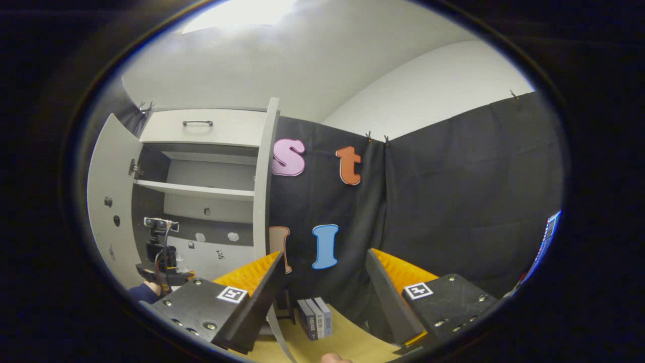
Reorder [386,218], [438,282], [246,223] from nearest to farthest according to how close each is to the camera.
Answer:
[438,282], [246,223], [386,218]

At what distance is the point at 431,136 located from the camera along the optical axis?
83.4 cm

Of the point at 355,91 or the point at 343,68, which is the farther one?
the point at 355,91

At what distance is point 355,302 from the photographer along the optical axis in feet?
2.817

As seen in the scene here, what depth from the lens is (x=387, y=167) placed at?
1.096 m

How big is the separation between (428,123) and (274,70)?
1532mm

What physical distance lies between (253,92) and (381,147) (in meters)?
1.603

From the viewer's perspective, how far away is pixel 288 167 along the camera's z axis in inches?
31.50

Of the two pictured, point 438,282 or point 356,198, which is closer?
point 438,282

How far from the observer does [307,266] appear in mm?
778

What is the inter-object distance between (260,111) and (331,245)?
816mm

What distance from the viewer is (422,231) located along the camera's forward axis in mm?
784

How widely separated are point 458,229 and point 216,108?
1.235 meters

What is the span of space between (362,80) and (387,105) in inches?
21.60

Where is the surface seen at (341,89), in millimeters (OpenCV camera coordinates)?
(223, -1261, 1577)

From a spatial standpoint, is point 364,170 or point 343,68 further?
point 343,68

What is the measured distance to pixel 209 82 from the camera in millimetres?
1129

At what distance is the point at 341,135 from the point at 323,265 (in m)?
0.919

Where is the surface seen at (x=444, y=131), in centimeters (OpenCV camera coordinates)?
(76.0, -37.9, 74.9)

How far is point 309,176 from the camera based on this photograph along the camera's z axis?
0.854m

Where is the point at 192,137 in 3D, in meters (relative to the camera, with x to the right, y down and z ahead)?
(-0.400, -0.164, 0.360)

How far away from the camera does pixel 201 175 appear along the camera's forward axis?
56.8cm

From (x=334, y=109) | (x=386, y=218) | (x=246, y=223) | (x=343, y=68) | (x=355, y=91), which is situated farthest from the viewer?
(x=334, y=109)
